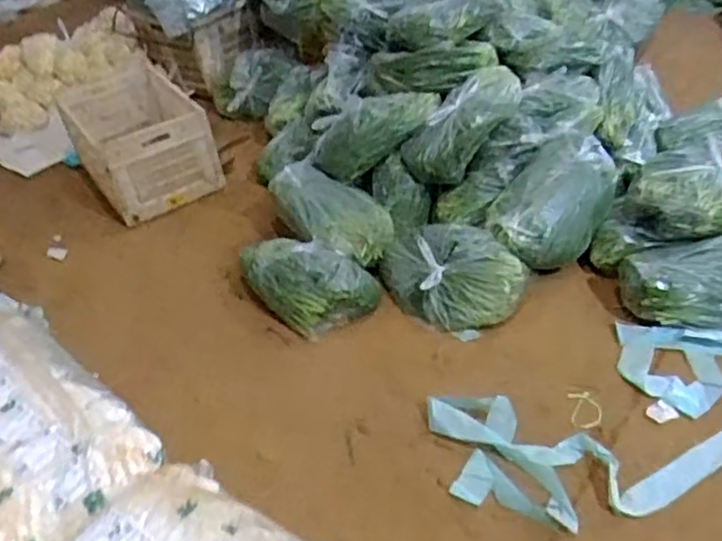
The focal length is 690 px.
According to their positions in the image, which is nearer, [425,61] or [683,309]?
[683,309]

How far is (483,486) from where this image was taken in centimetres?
144.6

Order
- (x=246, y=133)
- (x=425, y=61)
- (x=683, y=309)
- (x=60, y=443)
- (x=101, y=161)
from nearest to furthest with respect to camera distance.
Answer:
1. (x=60, y=443)
2. (x=683, y=309)
3. (x=425, y=61)
4. (x=101, y=161)
5. (x=246, y=133)

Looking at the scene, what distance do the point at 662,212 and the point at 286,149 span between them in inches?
50.26

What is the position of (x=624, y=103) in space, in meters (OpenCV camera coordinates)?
(0.830, -0.527, 2.130)

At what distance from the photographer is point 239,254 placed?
2138mm

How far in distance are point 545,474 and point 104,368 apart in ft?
3.916

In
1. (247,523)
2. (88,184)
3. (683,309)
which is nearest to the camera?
(247,523)

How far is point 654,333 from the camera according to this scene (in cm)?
170.2

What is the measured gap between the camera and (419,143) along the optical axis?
2066 millimetres

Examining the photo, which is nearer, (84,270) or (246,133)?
(84,270)

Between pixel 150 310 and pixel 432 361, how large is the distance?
865 millimetres

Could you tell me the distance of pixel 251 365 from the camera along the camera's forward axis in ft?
6.147

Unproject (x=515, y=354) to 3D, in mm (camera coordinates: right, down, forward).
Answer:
(394, 213, 1739)

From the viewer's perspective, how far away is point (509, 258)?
1854 mm

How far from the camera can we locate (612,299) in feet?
6.182

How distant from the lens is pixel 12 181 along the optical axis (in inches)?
104.81

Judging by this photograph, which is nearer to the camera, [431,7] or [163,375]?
[163,375]

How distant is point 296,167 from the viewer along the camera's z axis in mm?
2183

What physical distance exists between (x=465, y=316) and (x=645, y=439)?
1.776ft

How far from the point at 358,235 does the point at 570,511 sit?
0.937 m

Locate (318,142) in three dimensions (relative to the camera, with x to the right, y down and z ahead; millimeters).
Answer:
(-131, -399, 2159)

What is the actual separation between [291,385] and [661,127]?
1.479m
